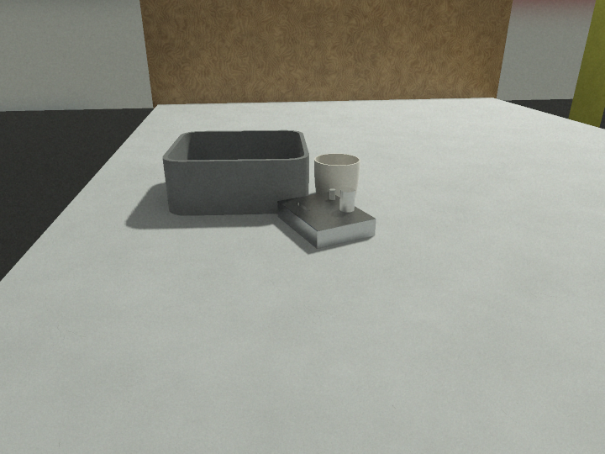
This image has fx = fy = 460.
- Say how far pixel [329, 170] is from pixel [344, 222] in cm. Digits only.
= 9.8
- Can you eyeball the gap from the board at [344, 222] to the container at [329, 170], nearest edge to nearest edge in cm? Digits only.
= 1.3
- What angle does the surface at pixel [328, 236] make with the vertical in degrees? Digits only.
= 0
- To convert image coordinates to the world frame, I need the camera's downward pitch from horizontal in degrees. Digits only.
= 24
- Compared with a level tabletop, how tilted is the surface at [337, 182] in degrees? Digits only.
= 87
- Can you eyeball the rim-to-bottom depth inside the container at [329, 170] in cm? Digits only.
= 3.4
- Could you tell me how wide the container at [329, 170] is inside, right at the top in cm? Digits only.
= 4.9
